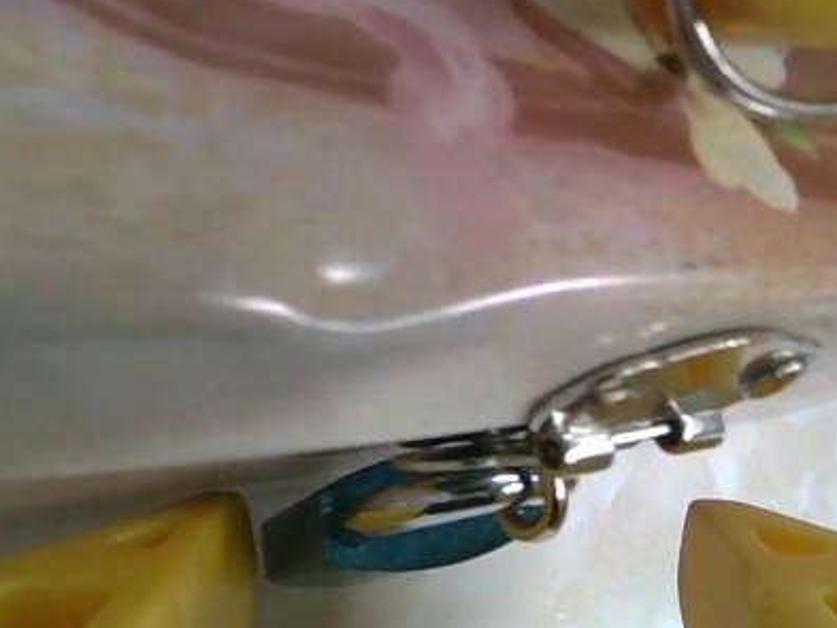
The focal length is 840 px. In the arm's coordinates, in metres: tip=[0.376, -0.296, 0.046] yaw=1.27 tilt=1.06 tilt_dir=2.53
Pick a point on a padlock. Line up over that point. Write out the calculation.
Padlock: at (380, 526)
Going straight down, the gripper lands at: (468, 540)
Error right in the image ≈ -0.011 m
Error up in the image ≈ 0.000 m
Image right, in the arm's axes = (cos(yaw), sin(yaw)) = (cos(1.27), sin(1.27)) = (0.296, 0.955)
Image up, in the arm's axes = (-sin(yaw), cos(yaw)) = (-0.955, 0.296)
Move = error right · image right + error up · image up = -0.011 · (0.296, 0.955) + 0.000 · (-0.955, 0.296) = (-0.003, -0.011) m
Target = tip + move = (0.376, -0.296) + (-0.003, -0.011) = (0.373, -0.307) m
Distance to move = √((-0.003)² + (-0.011)²) = 0.011 m
Lined up to begin with (within 0.02 m)? 0.011 < 0.02, so yes
